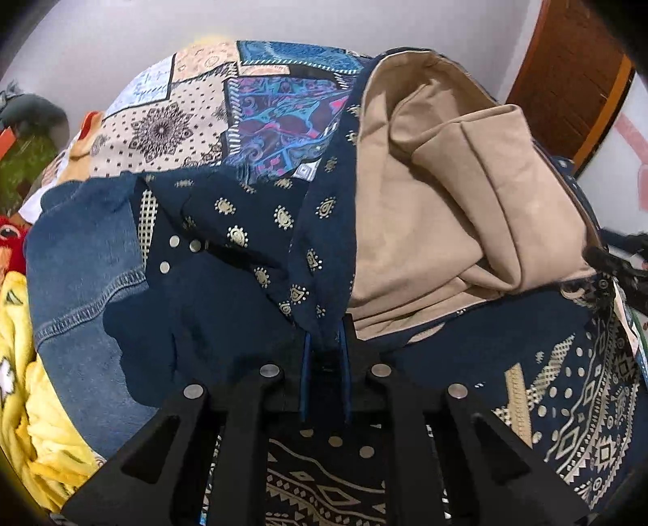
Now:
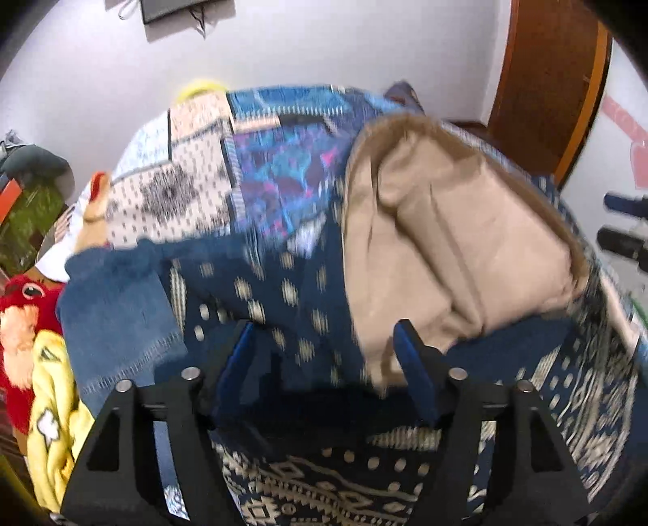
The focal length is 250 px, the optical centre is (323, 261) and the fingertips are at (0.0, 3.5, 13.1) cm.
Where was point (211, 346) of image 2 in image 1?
[177, 281]
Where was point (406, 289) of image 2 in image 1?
[424, 233]
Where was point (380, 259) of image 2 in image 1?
[395, 199]
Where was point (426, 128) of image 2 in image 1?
[449, 74]
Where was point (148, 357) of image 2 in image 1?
[105, 295]
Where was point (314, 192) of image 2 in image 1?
[319, 136]
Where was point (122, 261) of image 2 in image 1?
[98, 191]
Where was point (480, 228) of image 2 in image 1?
[517, 168]
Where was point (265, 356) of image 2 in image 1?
[242, 295]
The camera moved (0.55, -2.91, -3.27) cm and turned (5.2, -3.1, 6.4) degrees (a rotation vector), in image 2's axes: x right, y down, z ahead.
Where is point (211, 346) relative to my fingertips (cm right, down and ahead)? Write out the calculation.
Match in image 1: (177, 281)
Lens distortion: too large to triangulate
Estimated depth ~ 16.7 cm
Right of the camera ~ -8.4 cm
Down from the camera ~ 6.4 cm
From the fingertips = (right, down, depth) - fingertips = (-8.4, 6.4, 16.7) - (0.0, 3.5, 13.1) = (-8.4, 2.9, 3.6) cm
Between the fingers? no
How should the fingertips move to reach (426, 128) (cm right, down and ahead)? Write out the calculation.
Match in image 1: (449, 74)
Lens distortion: too large to triangulate
Estimated depth ~ 18.5 cm
Right of the camera ~ 9.1 cm
Down from the camera ~ -11.8 cm
From the fingertips = (right, down, depth) - fingertips = (9.1, -11.8, 18.5) - (0.0, 3.5, 13.1) = (9.1, -15.3, 5.4) cm
Between the fingers? no
